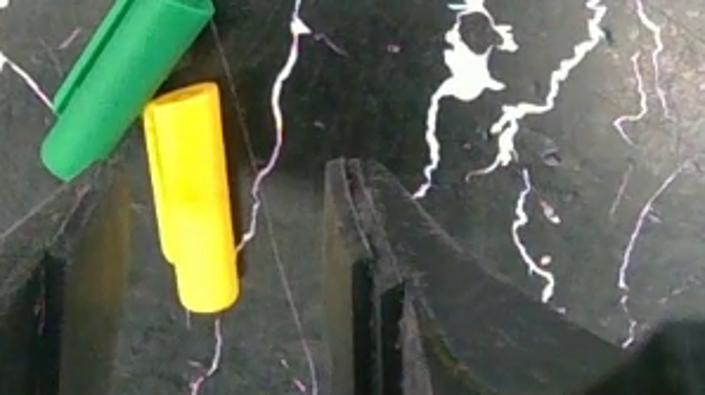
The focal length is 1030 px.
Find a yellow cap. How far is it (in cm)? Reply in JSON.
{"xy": [185, 117], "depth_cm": 17.3}
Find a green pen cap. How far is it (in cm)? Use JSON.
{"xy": [157, 17], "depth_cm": 16.7}
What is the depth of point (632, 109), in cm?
16.7
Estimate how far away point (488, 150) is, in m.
0.174
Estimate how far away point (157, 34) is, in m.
0.168
